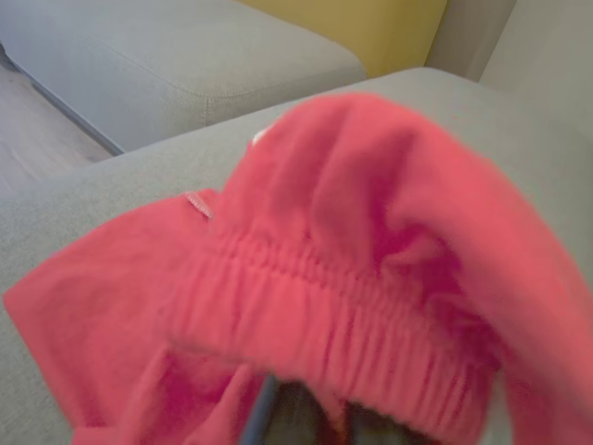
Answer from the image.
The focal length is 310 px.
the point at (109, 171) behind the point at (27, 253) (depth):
2.7 inches.
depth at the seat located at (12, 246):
10.3 inches.
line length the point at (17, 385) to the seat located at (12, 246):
4.8 inches.
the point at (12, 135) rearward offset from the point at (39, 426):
32.9 inches.
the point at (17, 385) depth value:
7.5 inches.
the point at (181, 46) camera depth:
25.1 inches.
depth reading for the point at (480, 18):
33.4 inches.
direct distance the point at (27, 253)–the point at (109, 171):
4.1 inches.
